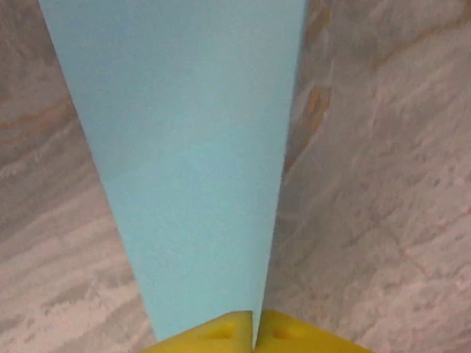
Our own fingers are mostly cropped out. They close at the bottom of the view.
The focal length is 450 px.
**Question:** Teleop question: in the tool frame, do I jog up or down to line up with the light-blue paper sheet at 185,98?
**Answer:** up

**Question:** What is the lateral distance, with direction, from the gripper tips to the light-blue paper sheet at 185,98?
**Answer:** 0.017 m to the left

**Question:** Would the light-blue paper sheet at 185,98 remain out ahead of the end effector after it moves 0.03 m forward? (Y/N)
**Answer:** Y

